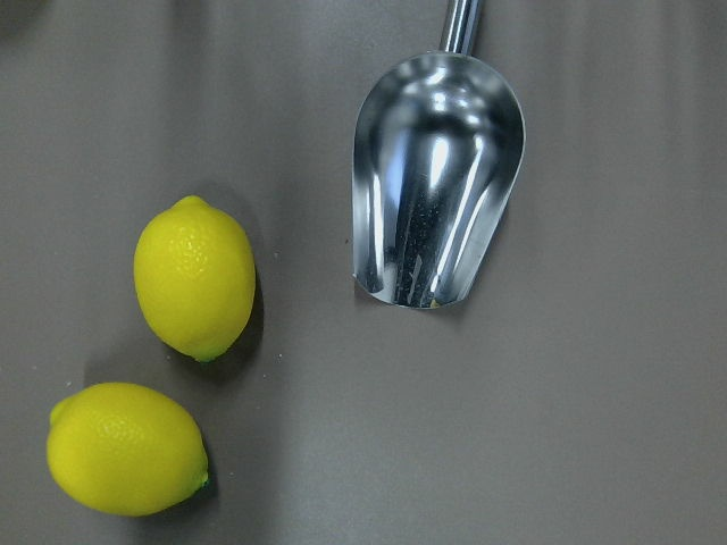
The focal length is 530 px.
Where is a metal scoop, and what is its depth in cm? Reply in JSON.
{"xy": [440, 130], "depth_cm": 30.3}
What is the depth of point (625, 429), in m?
0.331
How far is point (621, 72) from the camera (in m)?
0.340
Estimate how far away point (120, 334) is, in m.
0.335
